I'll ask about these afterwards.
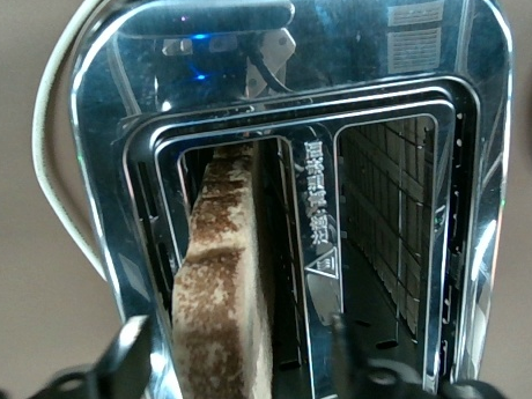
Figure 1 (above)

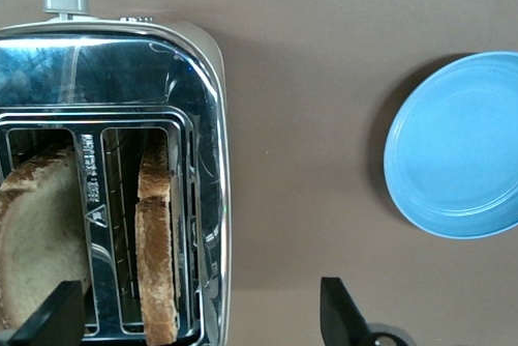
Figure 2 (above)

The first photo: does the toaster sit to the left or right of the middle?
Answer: right
